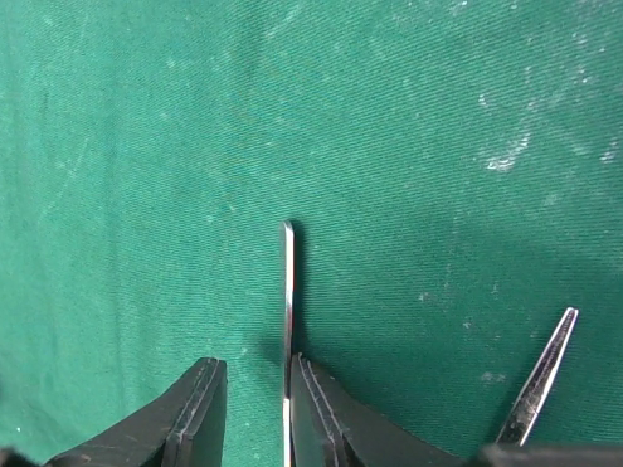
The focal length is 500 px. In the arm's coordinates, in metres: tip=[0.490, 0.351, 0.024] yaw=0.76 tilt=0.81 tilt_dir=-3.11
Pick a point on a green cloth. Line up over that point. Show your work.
Green cloth: at (461, 151)
Where the gripper would land: (269, 350)
Gap right in the picture ≈ 0.050 m
Gap up in the picture ≈ 0.064 m
Picture right, in the arm's axes = (cos(yaw), sin(yaw)) = (cos(0.76), sin(0.76)) = (0.725, 0.689)
Picture up, in the arm's axes = (-sin(yaw), cos(yaw)) = (-0.689, 0.725)
Move = gap right * picture right + gap up * picture up = 0.050 * (0.725, 0.689) + 0.064 * (-0.689, 0.725) = (-0.008, 0.081) m
Target = tip + move = (0.490, 0.351) + (-0.008, 0.081) = (0.482, 0.432) m
Length of the move = sqrt((-0.008)^2 + 0.081^2) = 0.081 m
Lined up already (within 0.02 m)? 0.081 >= 0.02, so no
